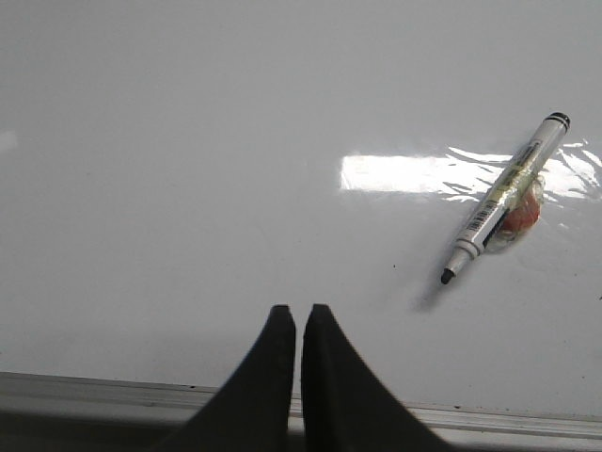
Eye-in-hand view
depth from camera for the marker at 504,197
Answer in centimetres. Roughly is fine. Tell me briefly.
The depth of the marker at 504,197 is 26 cm.

